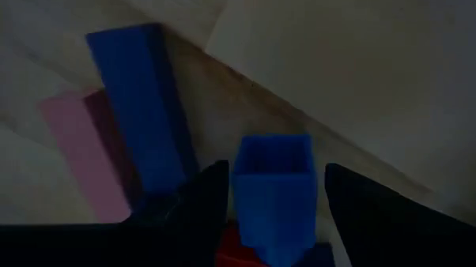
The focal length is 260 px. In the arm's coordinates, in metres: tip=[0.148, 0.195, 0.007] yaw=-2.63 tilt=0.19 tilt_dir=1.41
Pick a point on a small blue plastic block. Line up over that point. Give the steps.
Small blue plastic block: pixel (272, 183)
Going straight down, the gripper lands at: (280, 169)
Error right in the image ≈ -0.003 m
Error up in the image ≈ 0.001 m
Image right, in the arm's axes = (cos(yaw), sin(yaw)) = (cos(-2.63), sin(-2.63)) = (-0.872, -0.490)
Image up, in the arm's axes = (-sin(yaw), cos(yaw)) = (0.490, -0.872)
Move = error right × image right + error up × image up = -0.003 × (-0.872, -0.490) + 0.001 × (0.490, -0.872) = (0.003, 0.001) m
Goal = tip + move = (0.148, 0.195) + (0.003, 0.001) = (0.151, 0.196) m
Length of the move = √(0.003² + 0.001²) = 0.003 m
Already lined up (within 0.02 m)? 0.003 < 0.02, so yes
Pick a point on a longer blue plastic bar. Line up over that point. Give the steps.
Longer blue plastic bar: pixel (142, 108)
Going straight down, the gripper lands at: (280, 169)
Error right in the image ≈ -0.057 m
Error up in the image ≈ 0.024 m
Image right, in the arm's axes = (cos(yaw), sin(yaw)) = (cos(-2.63), sin(-2.63)) = (-0.872, -0.490)
Image up, in the arm's axes = (-sin(yaw), cos(yaw)) = (0.490, -0.872)
Move = error right × image right + error up × image up = -0.057 × (-0.872, -0.490) + 0.024 × (0.490, -0.872) = (0.061, 0.007) m
Goal = tip + move = (0.148, 0.195) + (0.061, 0.007) = (0.209, 0.202) m
Length of the move = √(0.061² + 0.007²) = 0.061 m
Already lined up (within 0.02 m)? 0.061 ≥ 0.02, so no
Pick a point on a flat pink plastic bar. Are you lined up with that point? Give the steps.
Flat pink plastic bar: pixel (79, 153)
Going straight down, the gripper lands at: (280, 169)
Error right in the image ≈ -0.094 m
Error up in the image ≈ 0.000 m
Image right, in the arm's axes = (cos(yaw), sin(yaw)) = (cos(-2.63), sin(-2.63)) = (-0.872, -0.490)
Image up, in the arm's axes = (-sin(yaw), cos(yaw)) = (0.490, -0.872)
Move = error right × image right + error up × image up = -0.094 × (-0.872, -0.490) + 0.000 × (0.490, -0.872) = (0.082, 0.046) m
Goal = tip + move = (0.148, 0.195) + (0.082, 0.046) = (0.230, 0.241) m
Length of the move = √(0.082² + 0.046²) = 0.094 m
Lined up (within 0.02 m)? 0.094 ≥ 0.02, so no
